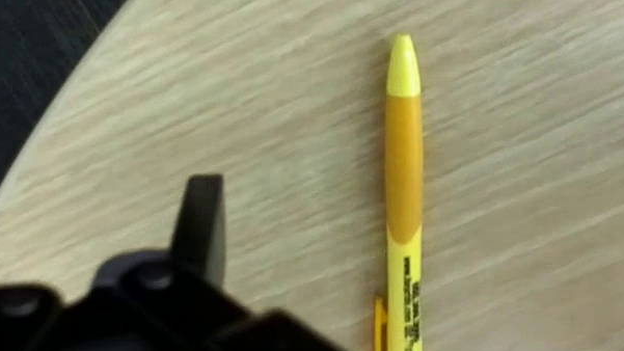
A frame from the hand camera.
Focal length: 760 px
[request] Is pixel column 36, row 7 more in the foreground than pixel column 382, row 177?
[reply] no
[request] For this image, determine the depth of pixel column 27, row 298.
[reply] Approximately 0.108m.
[request] Along the viewing direction, how far away is pixel column 112, row 116?
[reply] Looks like 0.212m.
[request] Roughly how much farther back than pixel column 205, row 209 is pixel column 58, row 218?
[reply] Looks like 0.086m.
[request] Find the distance between pixel column 86, row 263 and the camera.
[reply] It's roughly 0.232m from the lens.
[request] Please determine how far apart pixel column 36, row 7 and pixel column 58, row 218 are.
[reply] Best guess: 0.702m.
